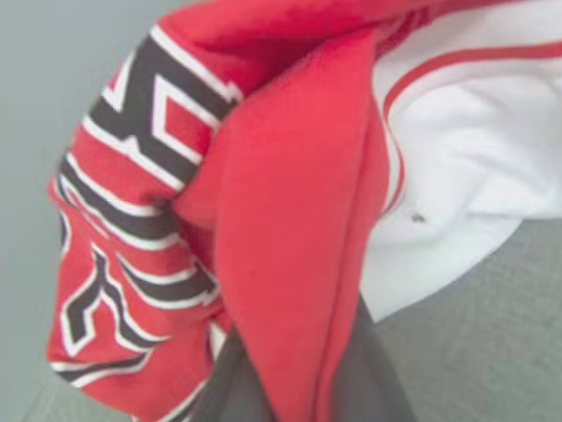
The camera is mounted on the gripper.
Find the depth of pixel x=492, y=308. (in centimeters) 16 cm
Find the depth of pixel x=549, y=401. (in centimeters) 14 cm
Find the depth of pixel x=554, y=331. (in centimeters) 15 cm
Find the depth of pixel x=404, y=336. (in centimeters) 16 cm
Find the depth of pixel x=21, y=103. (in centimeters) 31 cm
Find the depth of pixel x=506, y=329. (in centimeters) 15 cm
